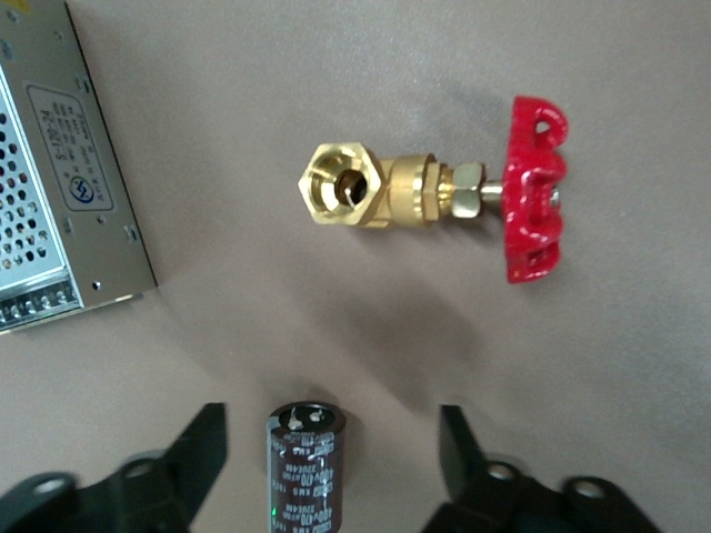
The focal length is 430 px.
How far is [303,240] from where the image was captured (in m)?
0.169

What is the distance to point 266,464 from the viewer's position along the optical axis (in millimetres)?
191

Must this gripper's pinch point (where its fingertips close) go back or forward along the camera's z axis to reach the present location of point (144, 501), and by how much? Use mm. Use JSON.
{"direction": "back", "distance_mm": 72}

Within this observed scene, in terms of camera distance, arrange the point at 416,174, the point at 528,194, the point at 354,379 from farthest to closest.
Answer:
1. the point at 354,379
2. the point at 416,174
3. the point at 528,194

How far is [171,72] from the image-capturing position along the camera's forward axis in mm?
171

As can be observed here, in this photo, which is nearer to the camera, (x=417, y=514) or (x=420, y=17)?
(x=420, y=17)

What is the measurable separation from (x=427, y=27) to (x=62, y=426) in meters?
0.250

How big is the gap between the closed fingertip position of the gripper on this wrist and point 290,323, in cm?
4.6

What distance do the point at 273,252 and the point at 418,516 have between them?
0.124 meters

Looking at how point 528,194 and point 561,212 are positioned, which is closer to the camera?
point 528,194

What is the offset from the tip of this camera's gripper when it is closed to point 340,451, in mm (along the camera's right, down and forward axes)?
(3, 5, -3)

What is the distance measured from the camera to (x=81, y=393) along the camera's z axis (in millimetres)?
212

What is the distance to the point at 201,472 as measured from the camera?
0.132 m

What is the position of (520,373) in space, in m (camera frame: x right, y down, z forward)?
(0.059, 0.037, 0.156)

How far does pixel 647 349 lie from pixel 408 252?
87 millimetres

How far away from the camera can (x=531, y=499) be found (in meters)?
0.104

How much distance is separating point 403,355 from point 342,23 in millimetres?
123

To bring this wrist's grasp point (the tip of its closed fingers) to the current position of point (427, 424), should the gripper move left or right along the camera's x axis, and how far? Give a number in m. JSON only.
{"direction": "right", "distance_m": 0.037}

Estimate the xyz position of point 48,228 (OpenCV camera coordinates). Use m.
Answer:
(-0.113, -0.016, 0.154)

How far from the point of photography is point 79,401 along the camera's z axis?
213 millimetres

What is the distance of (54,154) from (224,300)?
0.082 m

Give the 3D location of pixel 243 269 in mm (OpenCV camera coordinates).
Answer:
(-47, -1, 178)

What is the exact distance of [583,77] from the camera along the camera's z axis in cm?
13.6

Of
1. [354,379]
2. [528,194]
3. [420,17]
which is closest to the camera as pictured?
[528,194]

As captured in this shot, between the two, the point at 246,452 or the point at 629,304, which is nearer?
the point at 629,304

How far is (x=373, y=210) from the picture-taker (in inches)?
5.01

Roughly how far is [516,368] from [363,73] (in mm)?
119
